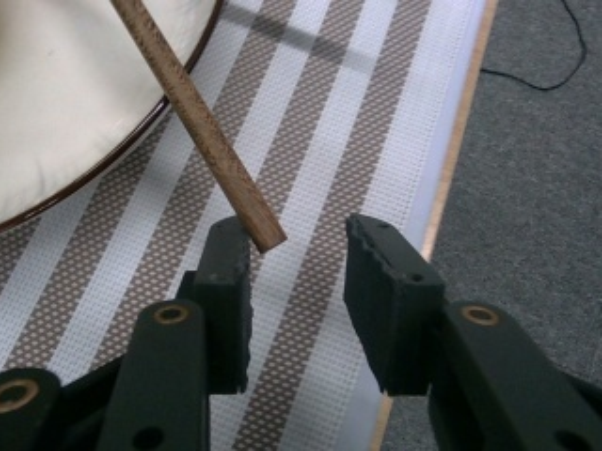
Give a pixel on a cream saucer, and its distance along the optical axis in millimetres. Answer "NOT_FOUND" if you can't see it.
Answer: (x=42, y=139), 115 mm
Find the wooden chopstick and give the pixel. Answer "NOT_FOUND" if you can't see it.
Answer: (x=194, y=117)
